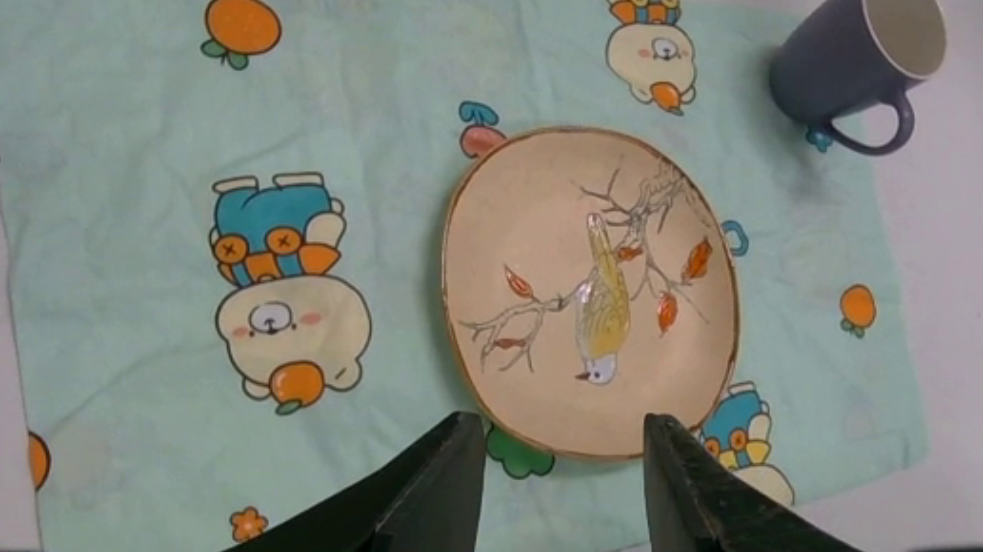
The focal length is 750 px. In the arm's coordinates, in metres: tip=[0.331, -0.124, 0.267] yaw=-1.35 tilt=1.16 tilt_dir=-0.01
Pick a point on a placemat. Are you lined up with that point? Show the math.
Placemat: at (229, 117)
Spot straight below the gripper: (340, 476)
Offset right in the image ≈ -0.067 m
Offset up in the image ≈ 0.177 m
Image right, in the arm's axes = (cos(yaw), sin(yaw)) = (cos(-1.35), sin(-1.35)) = (0.219, -0.976)
Image up, in the arm's axes = (-sin(yaw), cos(yaw)) = (0.976, 0.219)
Move = offset right × image right + offset up × image up = -0.067 × (0.219, -0.976) + 0.177 × (0.976, 0.219) = (0.158, 0.104) m
Target = tip + move = (0.331, -0.124) + (0.158, 0.104) = (0.489, -0.020) m
Distance to move = √(0.158² + 0.104²) = 0.189 m
Lined up (within 0.02 m)? 0.189 ≥ 0.02, so no
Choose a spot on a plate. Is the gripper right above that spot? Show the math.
Plate: at (593, 297)
Spot straight below the gripper: (340, 476)
Offset right in the image ≈ 0.137 m
Offset up in the image ≈ 0.108 m
Image right, in the arm's axes = (cos(yaw), sin(yaw)) = (cos(-1.35), sin(-1.35)) = (0.219, -0.976)
Image up, in the arm's axes = (-sin(yaw), cos(yaw)) = (0.976, 0.219)
Move = offset right × image right + offset up × image up = 0.137 × (0.219, -0.976) + 0.108 × (0.976, 0.219) = (0.135, -0.110) m
Target = tip + move = (0.331, -0.124) + (0.135, -0.110) = (0.466, -0.234) m
Distance to move = √(0.135² + (-0.110)²) = 0.174 m
Lined up (within 0.02 m)? 0.174 ≥ 0.02, so no
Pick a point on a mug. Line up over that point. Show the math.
Mug: at (873, 40)
Spot straight below the gripper: (340, 476)
Offset right in the image ≈ 0.286 m
Offset up in the image ≈ 0.270 m
Image right, in the arm's axes = (cos(yaw), sin(yaw)) = (cos(-1.35), sin(-1.35)) = (0.219, -0.976)
Image up, in the arm's axes = (-sin(yaw), cos(yaw)) = (0.976, 0.219)
Move = offset right × image right + offset up × image up = 0.286 × (0.219, -0.976) + 0.270 × (0.976, 0.219) = (0.326, -0.220) m
Target = tip + move = (0.331, -0.124) + (0.326, -0.220) = (0.657, -0.344) m
Distance to move = √(0.326² + (-0.220)²) = 0.393 m
Lined up to begin with (within 0.02 m)? 0.393 ≥ 0.02, so no
